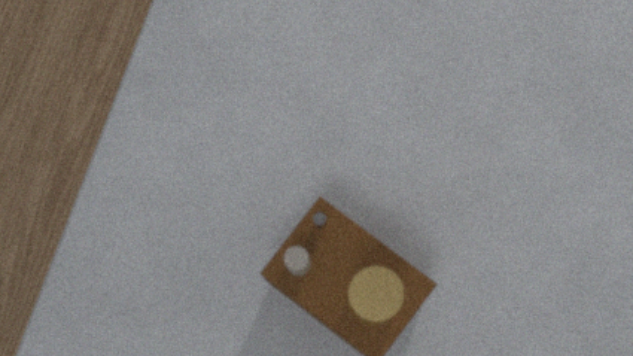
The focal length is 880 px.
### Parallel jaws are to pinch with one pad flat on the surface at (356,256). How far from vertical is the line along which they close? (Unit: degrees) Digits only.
0

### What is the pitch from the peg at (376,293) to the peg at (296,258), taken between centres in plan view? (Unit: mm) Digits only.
38

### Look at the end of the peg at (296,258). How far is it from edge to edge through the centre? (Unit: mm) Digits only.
11

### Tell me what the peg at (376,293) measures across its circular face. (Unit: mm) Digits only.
23

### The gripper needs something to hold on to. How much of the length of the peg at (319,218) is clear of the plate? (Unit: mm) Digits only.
13

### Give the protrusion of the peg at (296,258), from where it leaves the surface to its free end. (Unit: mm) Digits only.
23

